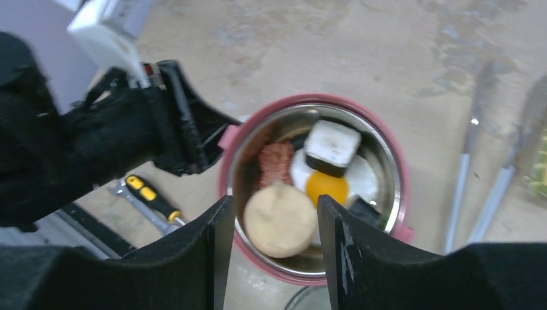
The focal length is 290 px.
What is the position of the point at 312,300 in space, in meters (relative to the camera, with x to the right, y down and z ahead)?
(0.046, 0.175, 0.340)

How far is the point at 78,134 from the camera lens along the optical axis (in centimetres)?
19.9

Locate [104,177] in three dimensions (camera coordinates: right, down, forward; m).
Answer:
(-0.125, 0.016, 0.213)

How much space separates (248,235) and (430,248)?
22.5 cm

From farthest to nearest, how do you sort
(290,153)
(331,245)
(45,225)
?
(45,225) → (290,153) → (331,245)

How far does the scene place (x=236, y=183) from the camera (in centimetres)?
24.5

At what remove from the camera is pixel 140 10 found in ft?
0.726

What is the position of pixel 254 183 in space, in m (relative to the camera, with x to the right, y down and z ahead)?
(-0.018, 0.026, 0.262)

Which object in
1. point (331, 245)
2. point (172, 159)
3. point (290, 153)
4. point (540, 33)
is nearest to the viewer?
point (331, 245)

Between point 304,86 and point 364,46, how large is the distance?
9.8 cm

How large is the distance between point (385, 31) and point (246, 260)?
14.37 inches

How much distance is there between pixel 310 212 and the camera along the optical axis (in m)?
0.227

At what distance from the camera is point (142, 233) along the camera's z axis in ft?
1.439

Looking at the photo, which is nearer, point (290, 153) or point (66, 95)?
point (290, 153)

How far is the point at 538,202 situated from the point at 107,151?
42.1 centimetres

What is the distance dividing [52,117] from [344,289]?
0.595 feet

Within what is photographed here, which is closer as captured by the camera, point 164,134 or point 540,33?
point 164,134

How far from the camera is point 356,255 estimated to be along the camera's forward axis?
7.7cm

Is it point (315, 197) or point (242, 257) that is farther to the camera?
point (242, 257)

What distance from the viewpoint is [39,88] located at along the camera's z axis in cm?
15.2

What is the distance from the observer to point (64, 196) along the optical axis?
197 mm

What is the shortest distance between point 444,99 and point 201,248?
366 millimetres

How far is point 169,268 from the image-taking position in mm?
61
